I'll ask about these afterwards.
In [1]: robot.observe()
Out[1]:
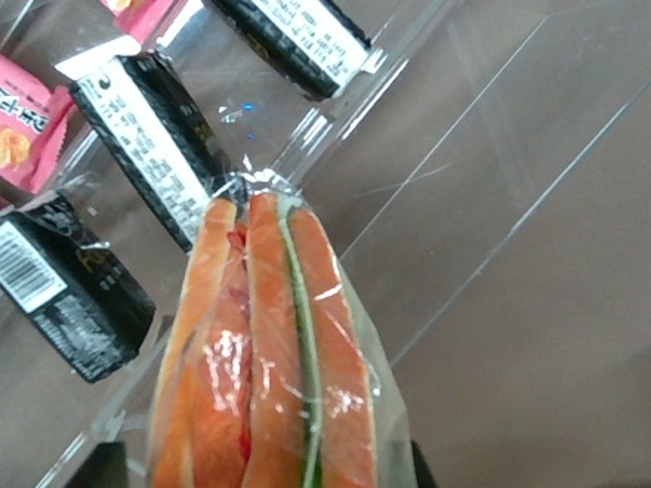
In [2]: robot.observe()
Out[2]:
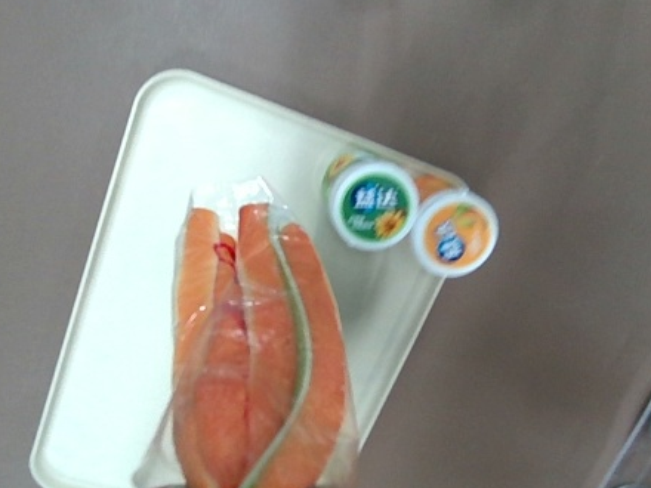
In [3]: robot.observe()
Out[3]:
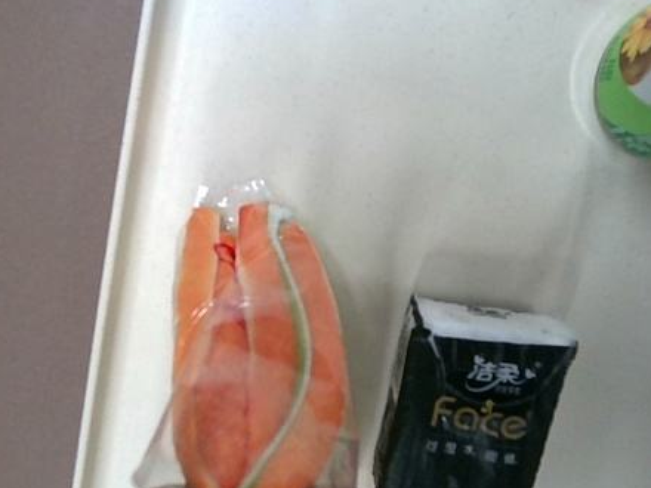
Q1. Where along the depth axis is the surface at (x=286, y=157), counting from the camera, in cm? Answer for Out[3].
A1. approx. 19.6 centimetres

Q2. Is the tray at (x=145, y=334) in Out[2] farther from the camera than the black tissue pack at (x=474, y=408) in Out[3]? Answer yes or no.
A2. yes

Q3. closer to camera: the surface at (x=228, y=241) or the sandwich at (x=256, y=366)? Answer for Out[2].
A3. the sandwich at (x=256, y=366)

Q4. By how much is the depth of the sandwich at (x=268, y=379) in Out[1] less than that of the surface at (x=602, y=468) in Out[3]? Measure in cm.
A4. 9.5 centimetres

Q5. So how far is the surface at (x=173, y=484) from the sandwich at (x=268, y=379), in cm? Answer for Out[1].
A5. approx. 3.0 centimetres

